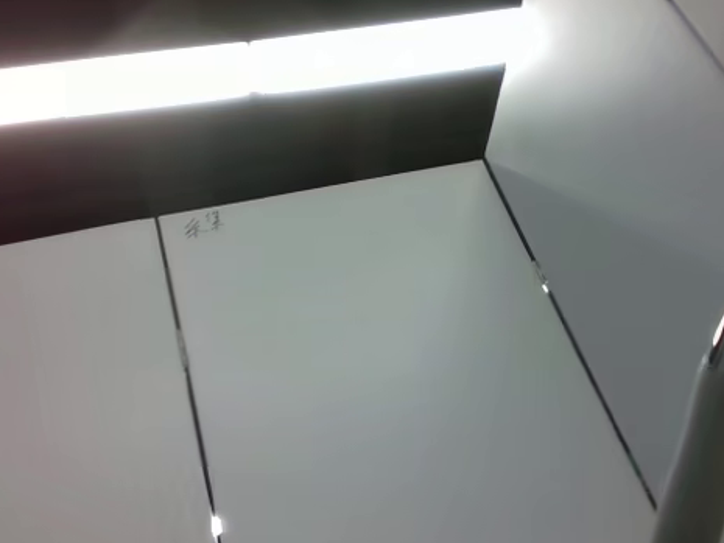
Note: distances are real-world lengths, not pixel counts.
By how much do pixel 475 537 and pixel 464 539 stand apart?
0.010 meters

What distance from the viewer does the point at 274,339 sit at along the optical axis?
101.4 cm

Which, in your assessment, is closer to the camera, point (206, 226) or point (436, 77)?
point (206, 226)

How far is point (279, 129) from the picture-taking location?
3.371 metres

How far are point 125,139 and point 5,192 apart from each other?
452 mm

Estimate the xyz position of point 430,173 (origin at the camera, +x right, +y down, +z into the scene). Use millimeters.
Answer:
(85, -123, 1171)

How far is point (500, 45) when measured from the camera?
3230 mm

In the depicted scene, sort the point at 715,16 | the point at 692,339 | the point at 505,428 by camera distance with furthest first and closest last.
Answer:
the point at 505,428 → the point at 692,339 → the point at 715,16

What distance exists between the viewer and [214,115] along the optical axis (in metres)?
3.244

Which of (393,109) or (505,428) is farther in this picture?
(393,109)

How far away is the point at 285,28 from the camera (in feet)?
10.159

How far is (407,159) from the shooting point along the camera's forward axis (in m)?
3.651

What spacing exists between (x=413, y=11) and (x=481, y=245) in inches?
86.83

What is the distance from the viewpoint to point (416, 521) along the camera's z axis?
0.890 m

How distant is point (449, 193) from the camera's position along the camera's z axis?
1.149m

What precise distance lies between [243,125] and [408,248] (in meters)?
2.316

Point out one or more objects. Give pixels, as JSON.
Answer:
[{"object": "pen-like silver-tipped rod", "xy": [710, 459]}]

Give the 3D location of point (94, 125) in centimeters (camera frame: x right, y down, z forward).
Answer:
(-87.2, -48.0, 315.3)
